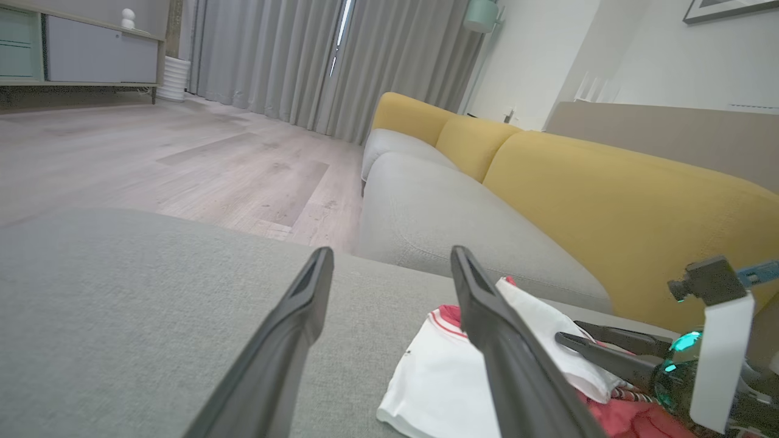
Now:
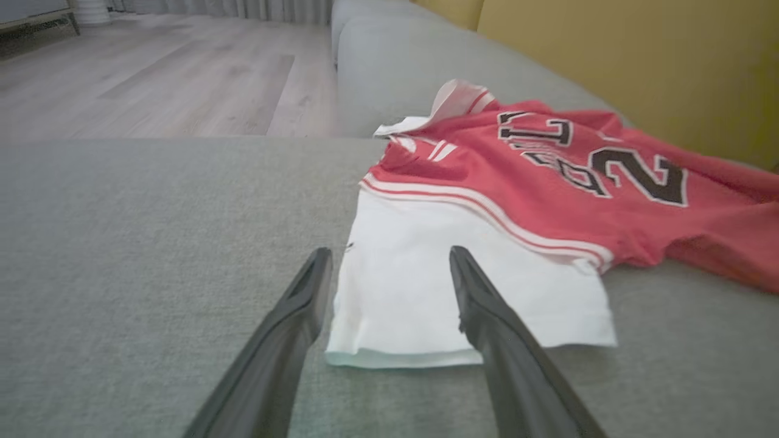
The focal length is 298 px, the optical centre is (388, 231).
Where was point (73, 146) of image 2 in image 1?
[195, 230]
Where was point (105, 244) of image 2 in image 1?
[239, 319]
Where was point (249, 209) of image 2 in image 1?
[331, 313]
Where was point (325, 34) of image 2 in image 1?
[356, 153]
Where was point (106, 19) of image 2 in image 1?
[180, 97]
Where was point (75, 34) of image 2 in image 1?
[150, 102]
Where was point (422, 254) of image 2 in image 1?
[447, 371]
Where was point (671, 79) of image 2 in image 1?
[635, 260]
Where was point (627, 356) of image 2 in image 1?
out of view
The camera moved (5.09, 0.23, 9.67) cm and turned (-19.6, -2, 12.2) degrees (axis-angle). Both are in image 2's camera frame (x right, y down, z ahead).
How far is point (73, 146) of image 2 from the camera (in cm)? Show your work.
Match in image 1: (195, 230)
Lens distortion: too large to triangulate
Estimated depth ≈ 24.3 cm
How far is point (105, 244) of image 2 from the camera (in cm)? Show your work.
Match in image 1: (239, 319)
Lens distortion: too large to triangulate
Estimated depth ≈ 15.3 cm
